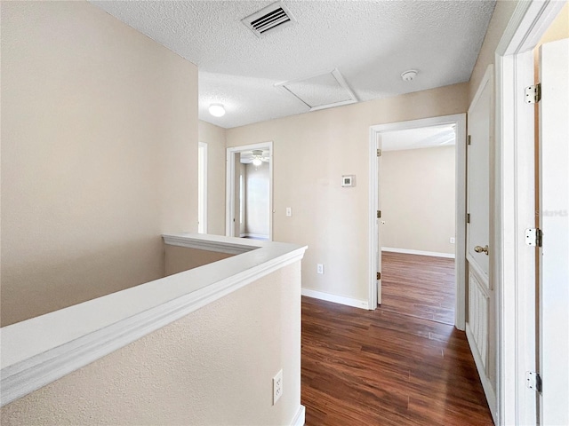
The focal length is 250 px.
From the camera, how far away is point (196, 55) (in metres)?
1.93

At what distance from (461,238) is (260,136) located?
2.66 metres

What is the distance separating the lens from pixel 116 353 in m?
0.54

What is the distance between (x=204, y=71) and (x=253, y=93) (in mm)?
567

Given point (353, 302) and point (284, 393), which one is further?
point (353, 302)

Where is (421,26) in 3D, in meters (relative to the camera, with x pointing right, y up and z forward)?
(0.87, 1.19, 1.58)

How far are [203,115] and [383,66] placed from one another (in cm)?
219

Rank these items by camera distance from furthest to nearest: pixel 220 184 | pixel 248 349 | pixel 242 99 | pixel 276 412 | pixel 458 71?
pixel 220 184 > pixel 242 99 > pixel 458 71 > pixel 276 412 > pixel 248 349

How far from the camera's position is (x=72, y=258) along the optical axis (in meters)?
1.38

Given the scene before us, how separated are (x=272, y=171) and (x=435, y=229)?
13.0ft

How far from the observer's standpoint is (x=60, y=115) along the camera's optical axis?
1.33m

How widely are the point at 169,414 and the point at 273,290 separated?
21.7 inches

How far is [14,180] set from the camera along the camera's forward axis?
46.4 inches

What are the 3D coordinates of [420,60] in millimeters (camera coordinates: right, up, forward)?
(1073, 1207, 1970)

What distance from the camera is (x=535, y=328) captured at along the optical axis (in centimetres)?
121

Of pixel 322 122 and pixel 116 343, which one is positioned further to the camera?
pixel 322 122

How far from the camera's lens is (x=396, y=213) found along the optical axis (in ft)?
18.8

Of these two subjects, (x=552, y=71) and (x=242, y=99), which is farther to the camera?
(x=242, y=99)

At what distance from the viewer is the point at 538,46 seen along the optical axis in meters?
1.21

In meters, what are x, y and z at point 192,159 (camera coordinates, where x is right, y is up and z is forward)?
(-0.78, 0.45, 2.10)

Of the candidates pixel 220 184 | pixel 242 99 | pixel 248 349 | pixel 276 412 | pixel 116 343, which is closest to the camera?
pixel 116 343

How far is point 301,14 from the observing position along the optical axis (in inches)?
59.2

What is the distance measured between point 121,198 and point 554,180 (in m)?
2.32
